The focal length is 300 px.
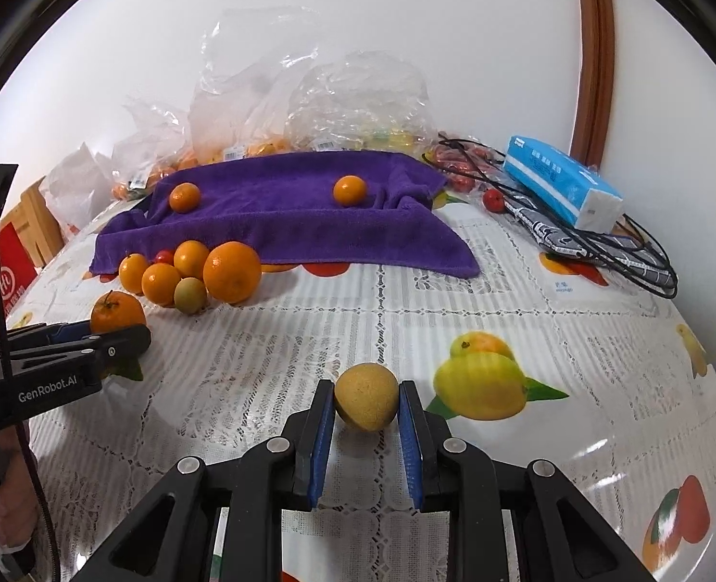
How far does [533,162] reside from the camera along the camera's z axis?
301 millimetres

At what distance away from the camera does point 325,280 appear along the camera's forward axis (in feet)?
0.696

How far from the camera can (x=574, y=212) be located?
9.94 inches

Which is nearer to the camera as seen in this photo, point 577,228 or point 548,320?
point 548,320

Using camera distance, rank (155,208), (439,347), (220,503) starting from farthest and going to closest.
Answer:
(155,208)
(439,347)
(220,503)

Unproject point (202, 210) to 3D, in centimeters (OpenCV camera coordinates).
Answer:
(-19.1, -10.1, 32.0)

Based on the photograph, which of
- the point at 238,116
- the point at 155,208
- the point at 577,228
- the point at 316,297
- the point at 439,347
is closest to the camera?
the point at 439,347

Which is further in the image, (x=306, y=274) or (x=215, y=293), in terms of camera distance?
(x=306, y=274)

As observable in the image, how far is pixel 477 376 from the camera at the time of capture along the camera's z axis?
14.4 centimetres

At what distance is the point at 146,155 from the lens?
380 millimetres

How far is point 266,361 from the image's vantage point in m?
0.157

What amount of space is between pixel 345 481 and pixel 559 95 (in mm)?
695

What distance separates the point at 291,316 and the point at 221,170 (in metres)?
0.316

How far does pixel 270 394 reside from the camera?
0.137 metres

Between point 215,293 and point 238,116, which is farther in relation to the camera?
point 238,116

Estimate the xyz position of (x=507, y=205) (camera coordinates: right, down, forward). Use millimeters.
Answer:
(171, -102, 302)

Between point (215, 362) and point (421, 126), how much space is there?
337 mm

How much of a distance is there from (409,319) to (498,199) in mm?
217

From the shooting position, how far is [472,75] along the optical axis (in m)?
0.415

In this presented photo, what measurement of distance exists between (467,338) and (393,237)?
0.091m

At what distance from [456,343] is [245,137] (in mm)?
446

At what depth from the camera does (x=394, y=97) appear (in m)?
0.305

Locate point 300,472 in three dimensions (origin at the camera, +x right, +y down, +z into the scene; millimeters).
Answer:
(-15, 46, 65)
